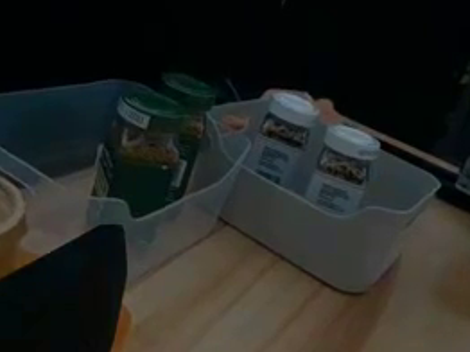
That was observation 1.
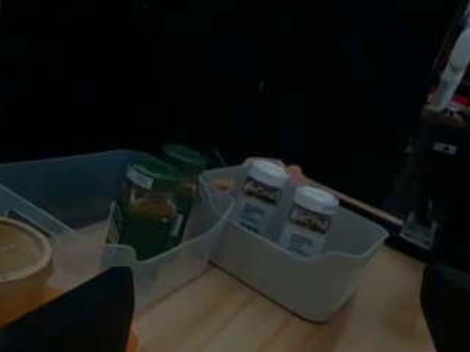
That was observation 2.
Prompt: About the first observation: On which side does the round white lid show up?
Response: right

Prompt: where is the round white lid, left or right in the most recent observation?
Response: right

